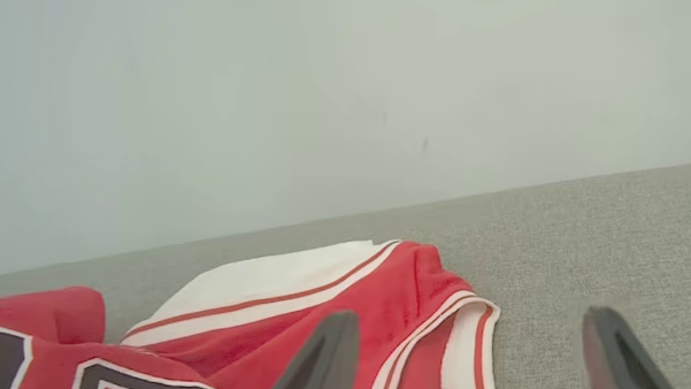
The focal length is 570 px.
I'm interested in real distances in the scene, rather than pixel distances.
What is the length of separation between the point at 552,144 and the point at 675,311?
0.364 meters

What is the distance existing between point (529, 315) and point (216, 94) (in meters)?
0.475

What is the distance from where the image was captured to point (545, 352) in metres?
0.222

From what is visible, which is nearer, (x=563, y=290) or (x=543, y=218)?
(x=563, y=290)

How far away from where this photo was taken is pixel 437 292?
0.886 feet

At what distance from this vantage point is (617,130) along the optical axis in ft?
1.765

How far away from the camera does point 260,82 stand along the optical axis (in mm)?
631

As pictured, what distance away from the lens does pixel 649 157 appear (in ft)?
1.754

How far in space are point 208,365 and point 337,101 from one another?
387 mm

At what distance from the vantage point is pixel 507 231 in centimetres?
34.1

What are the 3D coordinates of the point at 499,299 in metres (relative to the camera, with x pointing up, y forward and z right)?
(-0.050, 0.270, 0.075)

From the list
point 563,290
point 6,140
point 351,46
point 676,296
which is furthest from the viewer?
point 6,140

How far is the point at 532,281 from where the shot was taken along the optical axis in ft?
0.909

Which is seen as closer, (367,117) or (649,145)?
(649,145)

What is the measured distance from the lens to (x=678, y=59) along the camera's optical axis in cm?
50.2

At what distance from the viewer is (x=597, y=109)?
0.539 meters

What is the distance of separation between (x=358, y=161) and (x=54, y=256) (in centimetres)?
40.6

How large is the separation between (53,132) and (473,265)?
561mm

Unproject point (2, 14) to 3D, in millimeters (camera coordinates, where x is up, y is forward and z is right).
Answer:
(169, 686, -327)

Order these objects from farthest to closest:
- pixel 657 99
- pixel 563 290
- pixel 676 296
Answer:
1. pixel 657 99
2. pixel 563 290
3. pixel 676 296

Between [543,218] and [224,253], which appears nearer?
[543,218]

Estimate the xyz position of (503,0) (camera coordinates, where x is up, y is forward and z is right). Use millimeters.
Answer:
(176, 537, 144)

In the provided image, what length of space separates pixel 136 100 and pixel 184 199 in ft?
0.358
